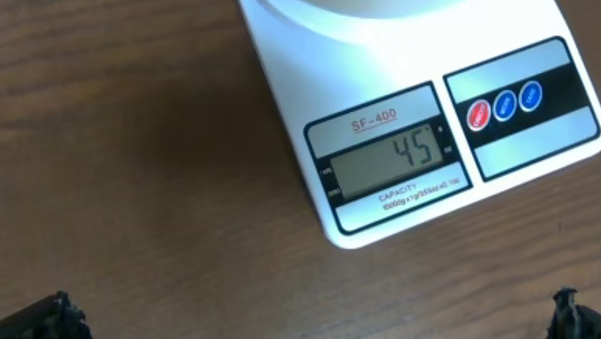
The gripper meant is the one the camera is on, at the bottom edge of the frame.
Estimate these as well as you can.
Should you shift left or right to be lined up with the white scale at <438, 104>? Tell me briefly.
From what I can see, right.

Is the gap between the fingertips and the display at <381, 162> smaller than 200 millimetres? Reply YES or NO.
YES

How far must I push the gripper forward so the fingertips line up with the white scale at <438, 104>? Tell me briefly.
Around 159 millimetres to go.

